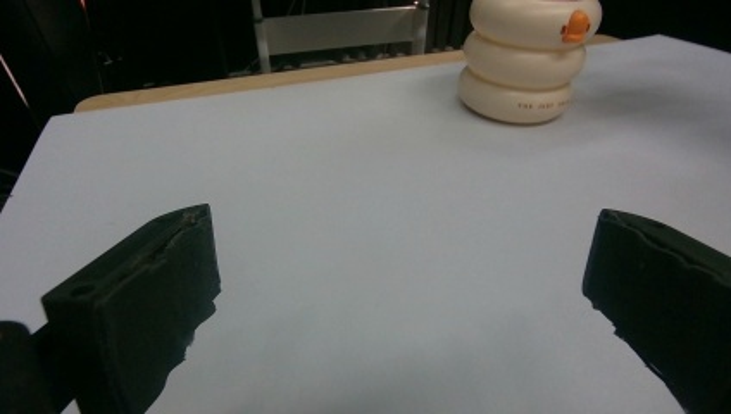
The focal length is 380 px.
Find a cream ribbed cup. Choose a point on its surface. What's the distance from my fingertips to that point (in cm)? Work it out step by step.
Where the fingertips would meet: pixel (397, 232), depth ≈ 11.4 cm
Cream ribbed cup: pixel (521, 61), depth ≈ 29.7 cm
Ahead = object depth - fingertip depth = 29.7 - 11.4 = 18.3 cm
Right of the fingertips ≈ 11.5 cm
Down from the fingertips ≈ -12.4 cm
Distance = √(ahead² + right² + down²) = √(18.3² + 11.5² + (-12.4)²) = 24.9 cm
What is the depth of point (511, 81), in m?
0.31
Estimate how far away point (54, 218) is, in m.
0.23
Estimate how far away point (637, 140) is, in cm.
31.7
